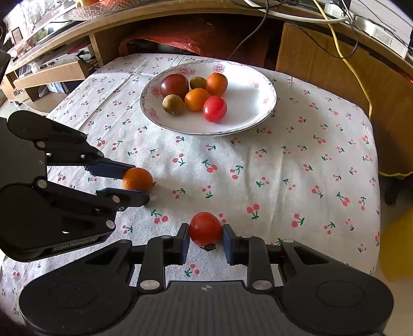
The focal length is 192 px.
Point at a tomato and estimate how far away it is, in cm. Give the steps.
Position in the image: (205, 228)
Opposite edges: (205, 212), (205, 246)
Size in the image = 246 - 212 = 34 px
Physical size ≈ 2.5 cm
Depth = focal length · physical size / size in the image = 192 · 2.5 / 34 = 14.1 cm
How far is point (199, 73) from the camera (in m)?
0.280
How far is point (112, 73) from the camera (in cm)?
32.9
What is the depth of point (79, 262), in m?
0.059
